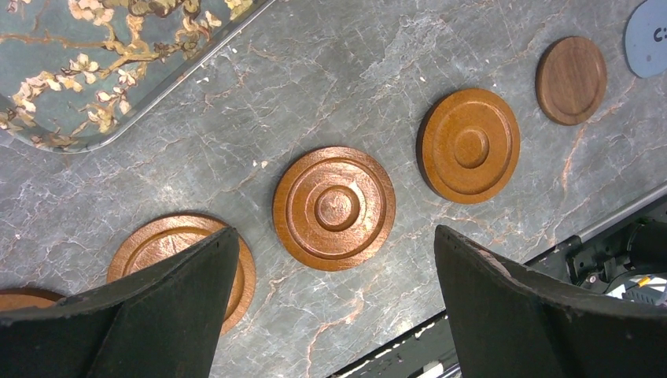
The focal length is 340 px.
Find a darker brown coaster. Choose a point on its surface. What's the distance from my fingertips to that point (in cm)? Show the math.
Where the fingertips would meet: pixel (334, 232), depth: about 14.9 cm
Darker brown coaster: pixel (334, 200), depth: about 29.6 cm
Forward = object depth - fingertip depth = 29.6 - 14.9 = 14.7 cm
Right of the fingertips: about -0.2 cm
Down from the fingertips: about -1.0 cm
Distance = sqrt(forward^2 + right^2 + down^2) = sqrt(14.7^2 + (-0.2)^2 + (-1.0)^2) = 14.7 cm
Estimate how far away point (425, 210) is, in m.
0.329
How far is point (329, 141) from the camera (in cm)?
29.5
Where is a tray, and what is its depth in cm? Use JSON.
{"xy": [98, 55], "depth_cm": 23.7}
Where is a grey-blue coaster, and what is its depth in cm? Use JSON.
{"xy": [646, 24], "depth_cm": 37.3}
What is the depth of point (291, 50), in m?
0.277
